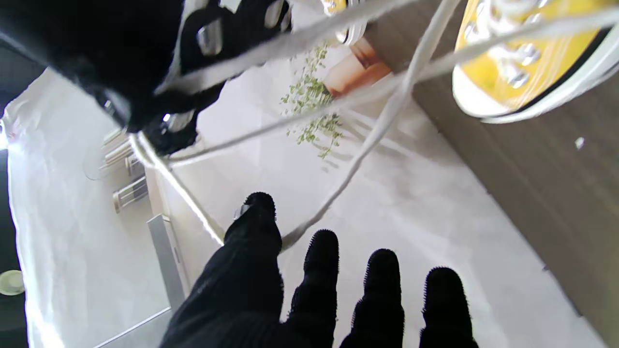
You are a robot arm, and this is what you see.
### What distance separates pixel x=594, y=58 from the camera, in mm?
About 112 mm from the camera.

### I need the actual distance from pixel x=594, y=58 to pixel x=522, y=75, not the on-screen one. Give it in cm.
That's roughly 3 cm.

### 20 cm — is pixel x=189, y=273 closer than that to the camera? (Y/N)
N.

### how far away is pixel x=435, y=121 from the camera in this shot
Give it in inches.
16 in, roughly.

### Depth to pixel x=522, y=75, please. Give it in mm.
Roughly 139 mm from the viewpoint.

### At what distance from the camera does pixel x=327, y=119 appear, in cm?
Approximately 49 cm.

